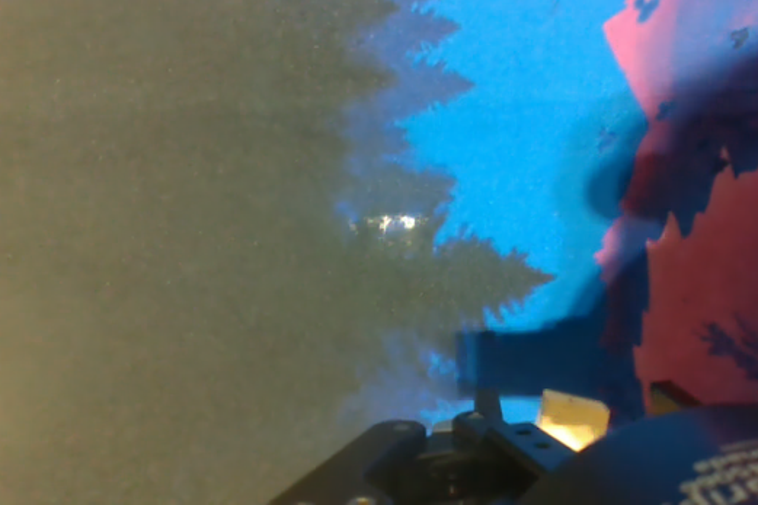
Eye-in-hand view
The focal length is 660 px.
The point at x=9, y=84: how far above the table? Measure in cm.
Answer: 0.0
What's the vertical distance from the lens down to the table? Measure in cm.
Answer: 28.0
